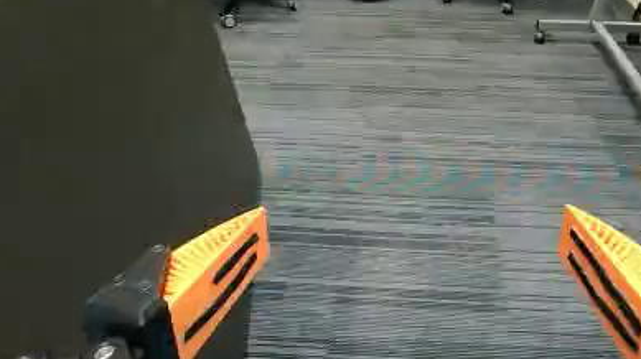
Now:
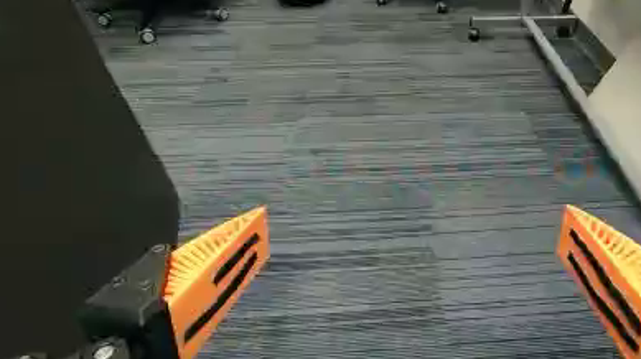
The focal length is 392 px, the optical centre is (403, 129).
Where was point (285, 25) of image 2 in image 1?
[355, 17]
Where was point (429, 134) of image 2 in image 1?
[493, 130]
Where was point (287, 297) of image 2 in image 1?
[357, 269]
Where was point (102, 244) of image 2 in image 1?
[213, 198]
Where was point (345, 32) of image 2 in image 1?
[411, 27]
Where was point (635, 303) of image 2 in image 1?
on the gripper
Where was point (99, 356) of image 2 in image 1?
on the gripper
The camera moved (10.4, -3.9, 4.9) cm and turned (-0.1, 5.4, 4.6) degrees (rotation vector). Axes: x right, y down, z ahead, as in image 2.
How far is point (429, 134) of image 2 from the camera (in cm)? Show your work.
In image 1: (493, 130)
Lens distortion: small
With the camera's turn undone = (493, 130) rotated by (0.1, -5.4, -4.6) degrees = (455, 124)
Parallax in x = 455 − 429 = 26 px
Pixels from centre = 455 − 403 = 52 px
Depth = (focal length × move right − pixels from centre × move ahead) / parallax = (392 × 10.4 − 52 × 4.9) / 26 = (4076.8 − 254.8) / 26 = 3822 / 26 = 147.0 cm
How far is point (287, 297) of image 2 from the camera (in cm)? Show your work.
In image 1: (357, 269)
Lens distortion: small
With the camera's turn undone = (357, 269) rotated by (0.1, -5.4, -4.6) degrees = (331, 275)
Parallax in x = 331 − 287 = 44 px
Pixels from centre = 331 − 403 = -72 px
Depth = (focal length × move right − pixels from centre × move ahead) / parallax = (392 × 10.4 − (-72) × 4.9) / 44 = (4076.8 − (-352.8)) / 44 = 4429.6 / 44 = 100.7 cm
